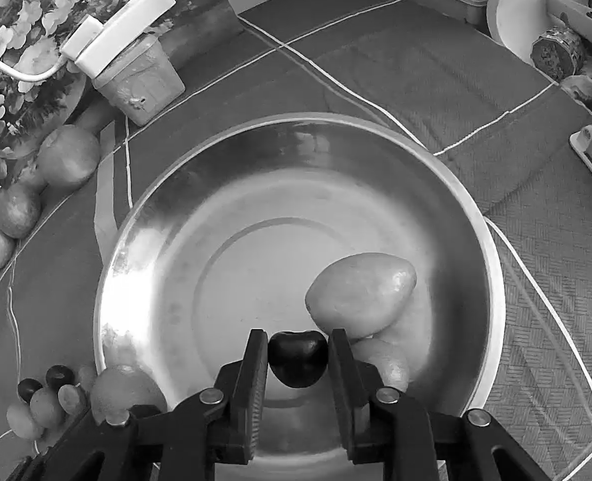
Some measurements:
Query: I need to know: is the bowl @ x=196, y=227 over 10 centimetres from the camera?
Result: Yes
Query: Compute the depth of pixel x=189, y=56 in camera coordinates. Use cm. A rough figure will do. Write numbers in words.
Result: Thirty-two centimetres
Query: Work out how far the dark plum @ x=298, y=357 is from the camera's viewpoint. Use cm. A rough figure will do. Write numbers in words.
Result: Eleven centimetres
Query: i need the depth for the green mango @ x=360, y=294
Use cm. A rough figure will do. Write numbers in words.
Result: Twelve centimetres
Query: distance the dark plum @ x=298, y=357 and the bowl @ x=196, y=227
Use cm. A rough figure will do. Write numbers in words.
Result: Thirteen centimetres
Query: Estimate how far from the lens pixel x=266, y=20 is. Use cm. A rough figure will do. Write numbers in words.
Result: Thirty-two centimetres
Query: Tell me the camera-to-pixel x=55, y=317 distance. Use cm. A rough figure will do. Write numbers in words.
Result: Twenty-two centimetres
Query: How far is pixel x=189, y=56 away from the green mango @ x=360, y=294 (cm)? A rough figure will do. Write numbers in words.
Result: Thirty-six centimetres
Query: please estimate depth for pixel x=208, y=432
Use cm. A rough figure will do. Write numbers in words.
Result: Six centimetres
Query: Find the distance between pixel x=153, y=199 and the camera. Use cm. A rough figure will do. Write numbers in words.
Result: Nineteen centimetres
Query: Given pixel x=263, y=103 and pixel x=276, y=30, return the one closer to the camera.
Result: Pixel x=263, y=103
